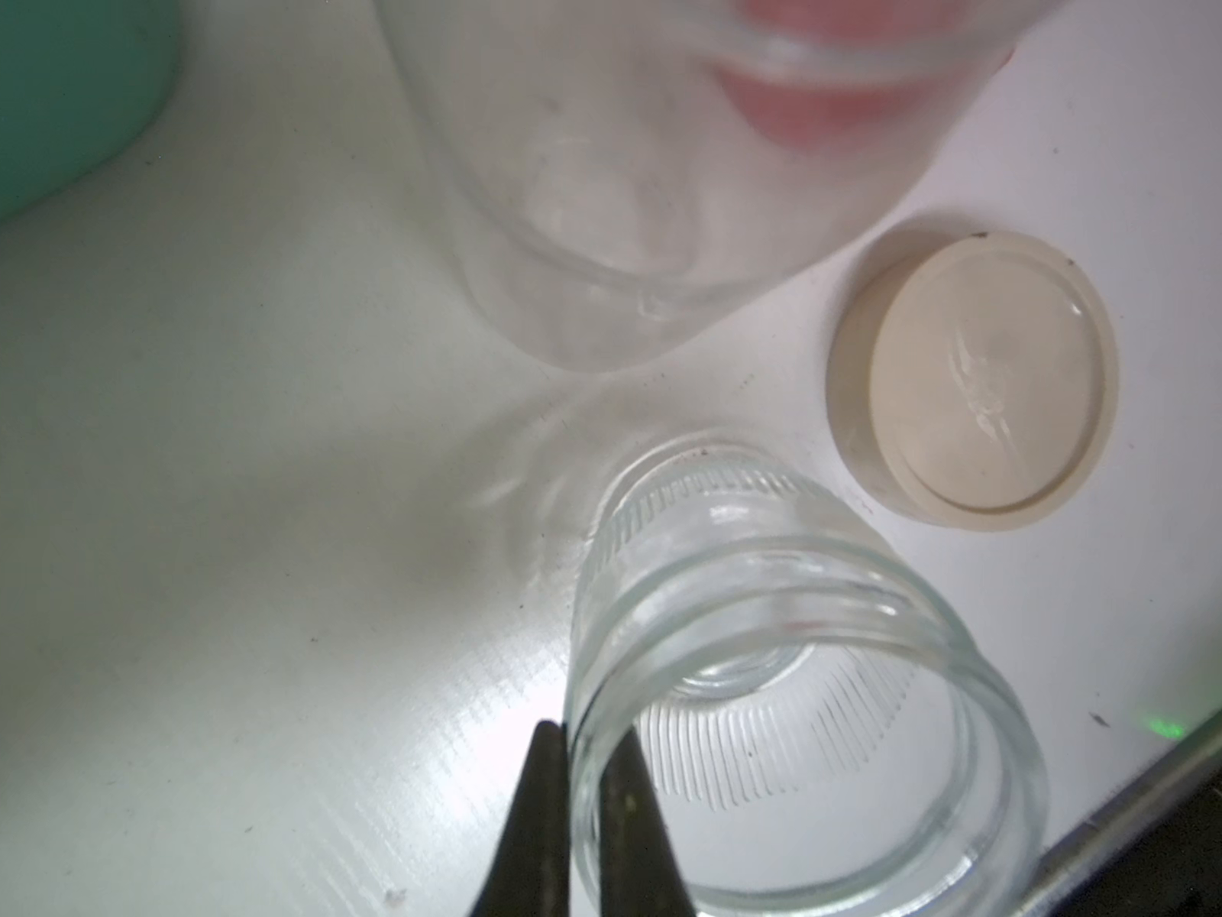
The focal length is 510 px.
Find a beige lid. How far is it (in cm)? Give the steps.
Pixel: (971, 377)
Opposite edges: (829, 381), (1116, 381)
Size in pixels = 1116 − 829 = 287 px
Physical size ≈ 8.6 cm
Distance from the camera = focal length × physical size ÷ size in pixels = 510 × 8.6 ÷ 287 = 15.3 cm
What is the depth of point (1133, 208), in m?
0.17
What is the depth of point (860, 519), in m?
0.16
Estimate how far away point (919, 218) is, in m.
0.15
